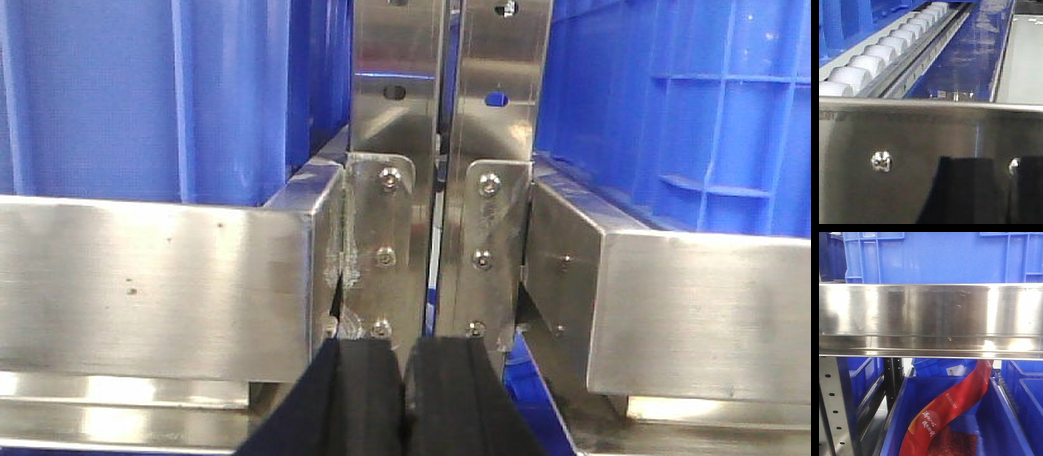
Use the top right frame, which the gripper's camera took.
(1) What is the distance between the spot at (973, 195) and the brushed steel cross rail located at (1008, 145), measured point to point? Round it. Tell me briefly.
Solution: Looks like 12 cm.
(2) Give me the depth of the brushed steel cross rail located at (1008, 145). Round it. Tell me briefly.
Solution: Somewhere near 22 cm.
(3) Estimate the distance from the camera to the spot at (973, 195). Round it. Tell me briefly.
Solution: About 10 cm.
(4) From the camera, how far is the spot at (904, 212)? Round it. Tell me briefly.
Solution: About 23 cm.
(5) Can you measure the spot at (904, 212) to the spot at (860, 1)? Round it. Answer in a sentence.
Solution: I'd say 22 cm.
